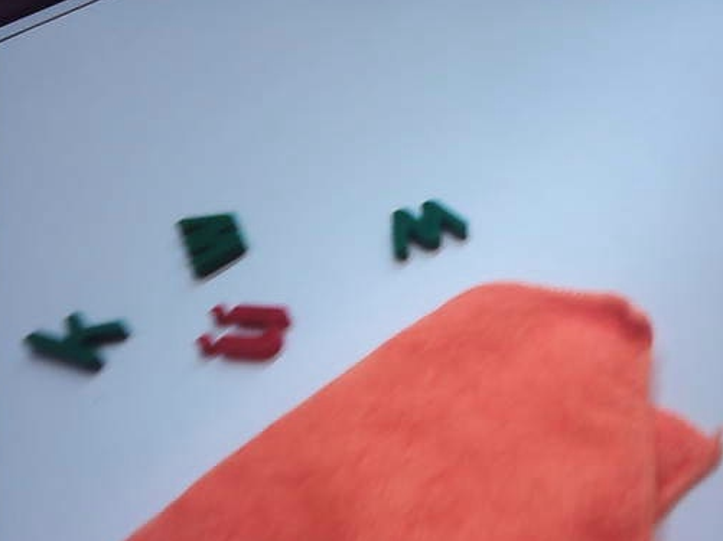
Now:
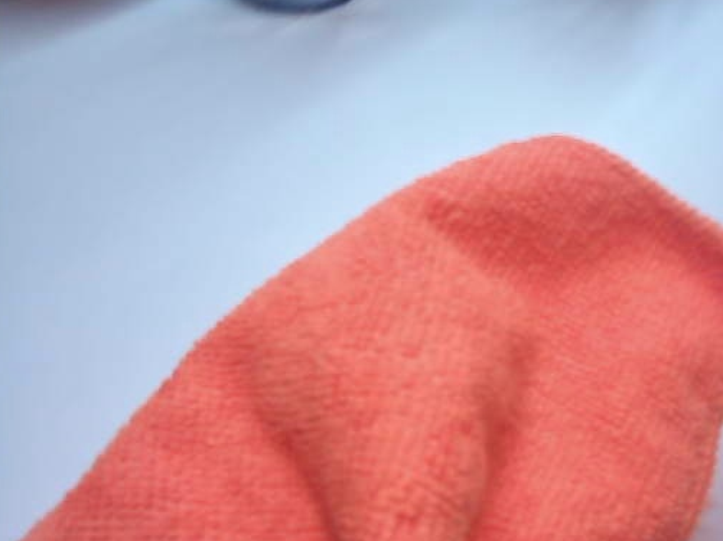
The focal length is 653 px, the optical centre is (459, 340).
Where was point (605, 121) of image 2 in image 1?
out of view
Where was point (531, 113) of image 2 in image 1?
out of view
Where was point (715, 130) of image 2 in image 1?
out of view
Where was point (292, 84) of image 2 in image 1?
out of view
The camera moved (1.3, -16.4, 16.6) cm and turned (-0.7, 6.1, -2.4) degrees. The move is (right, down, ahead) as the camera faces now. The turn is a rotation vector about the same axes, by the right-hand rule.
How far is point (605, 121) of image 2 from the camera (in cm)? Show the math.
Same point in image 1: out of view, so can't triangulate
Depth by eye ≈ 27.4 cm
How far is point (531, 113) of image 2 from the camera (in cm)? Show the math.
Same point in image 1: out of view, so can't triangulate
Depth by eye ≈ 27.4 cm
